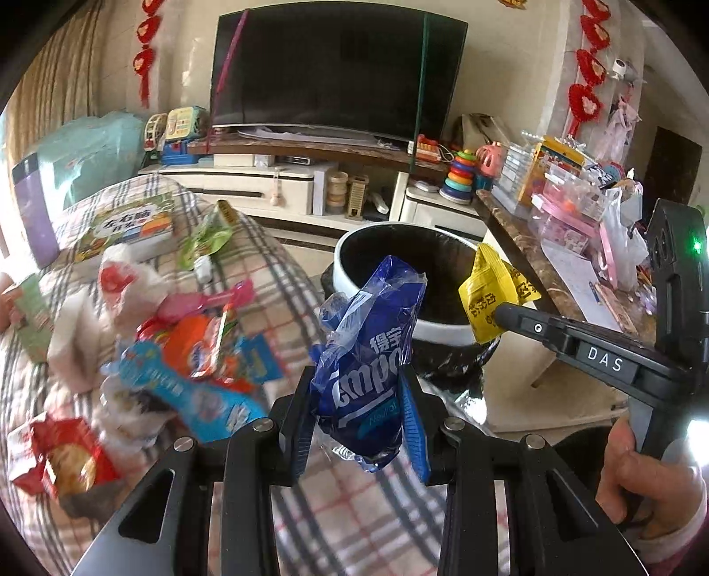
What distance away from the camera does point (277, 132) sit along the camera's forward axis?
1.09m

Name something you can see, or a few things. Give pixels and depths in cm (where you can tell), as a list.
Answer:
- ring-stacking toy [458,177]
- dark television [336,71]: 88.1 cm
- bin [380,247]: 36.5 cm

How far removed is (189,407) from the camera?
0.419ft

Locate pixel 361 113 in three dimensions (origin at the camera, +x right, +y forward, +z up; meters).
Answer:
(0.008, 1.016, 0.848)

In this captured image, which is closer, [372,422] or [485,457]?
[485,457]

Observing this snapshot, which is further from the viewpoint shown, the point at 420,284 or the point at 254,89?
the point at 254,89

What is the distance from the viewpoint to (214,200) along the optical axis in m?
1.13

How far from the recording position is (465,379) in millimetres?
254

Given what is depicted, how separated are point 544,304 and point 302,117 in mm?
1220

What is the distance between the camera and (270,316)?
23.7 cm

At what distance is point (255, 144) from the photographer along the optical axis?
993 millimetres

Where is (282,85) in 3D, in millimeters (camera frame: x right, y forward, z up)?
(-350, 938, 1006)

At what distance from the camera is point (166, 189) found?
41.4 cm

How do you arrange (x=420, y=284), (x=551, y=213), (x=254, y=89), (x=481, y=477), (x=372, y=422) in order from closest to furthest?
(x=481, y=477), (x=372, y=422), (x=420, y=284), (x=551, y=213), (x=254, y=89)

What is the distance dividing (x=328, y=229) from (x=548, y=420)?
113.0 centimetres

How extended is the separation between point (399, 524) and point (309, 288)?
8.43 inches

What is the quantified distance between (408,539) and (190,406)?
15.1 centimetres

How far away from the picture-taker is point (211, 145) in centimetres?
99.4
